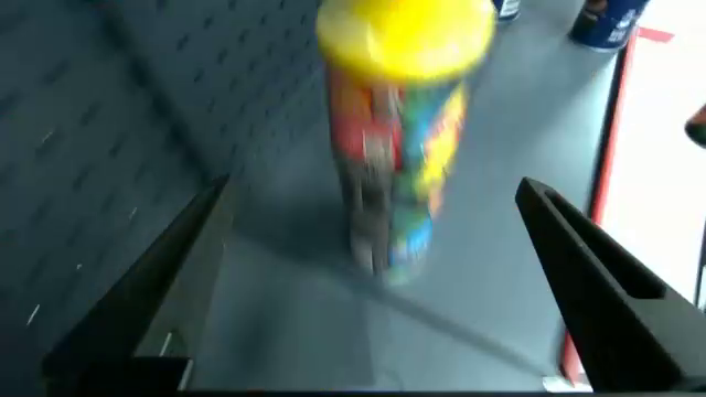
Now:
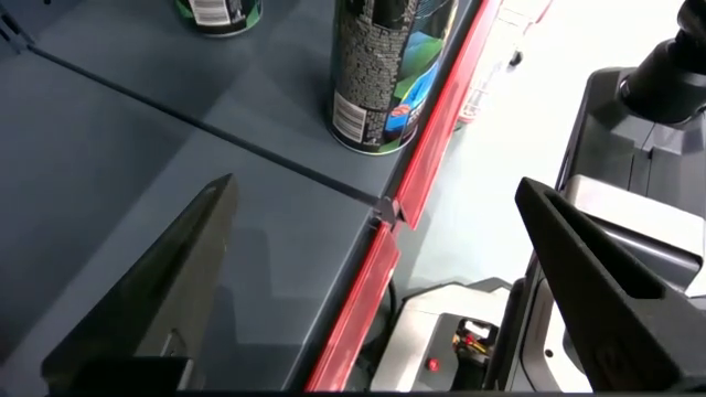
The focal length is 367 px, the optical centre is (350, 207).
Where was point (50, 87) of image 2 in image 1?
[255, 264]
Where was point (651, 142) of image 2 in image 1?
out of view
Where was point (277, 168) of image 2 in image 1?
[456, 345]
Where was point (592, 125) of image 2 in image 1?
out of view
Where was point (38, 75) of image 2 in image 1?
[245, 253]
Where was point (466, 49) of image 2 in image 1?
[610, 204]
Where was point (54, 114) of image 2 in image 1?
[262, 291]
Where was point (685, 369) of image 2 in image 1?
on the gripper
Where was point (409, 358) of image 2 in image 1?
out of view
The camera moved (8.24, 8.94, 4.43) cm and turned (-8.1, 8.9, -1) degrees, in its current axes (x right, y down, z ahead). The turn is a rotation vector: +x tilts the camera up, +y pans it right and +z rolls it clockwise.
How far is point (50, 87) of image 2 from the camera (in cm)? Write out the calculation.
Same point in image 1: (255, 264)
Lens distortion: small
Without the rotation = (255, 264) rotated by (8.1, -8.9, 1) degrees = (192, 211)
Parallax in x = 192 - 50 = 142 px
Pixels from centre = 192 - 350 = -158 px
Depth = (focal length * move right - pixels from centre * move ahead) / parallax = (367 * 8.24 - (-158) * 4.43) / 142 = (3024.08 - (-699.94)) / 142 = 3724.02 / 142 = 26.2 cm
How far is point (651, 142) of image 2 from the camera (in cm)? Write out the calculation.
Same point in image 1: out of view, so can't triangulate
Estimated depth ~ 44.3 cm
